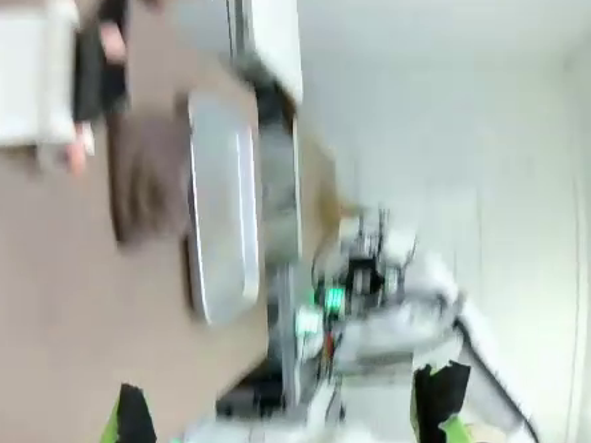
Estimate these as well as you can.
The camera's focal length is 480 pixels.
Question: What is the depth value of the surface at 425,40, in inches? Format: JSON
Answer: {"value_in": 133.2}

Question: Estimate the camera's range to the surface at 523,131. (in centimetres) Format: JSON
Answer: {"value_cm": 357.1}

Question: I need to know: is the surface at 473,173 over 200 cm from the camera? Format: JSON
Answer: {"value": true}

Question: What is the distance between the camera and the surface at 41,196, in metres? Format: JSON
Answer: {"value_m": 0.413}

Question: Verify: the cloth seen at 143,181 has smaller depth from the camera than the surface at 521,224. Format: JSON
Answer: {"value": true}

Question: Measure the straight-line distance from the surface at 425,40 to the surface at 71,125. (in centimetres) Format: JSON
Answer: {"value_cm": 351.6}

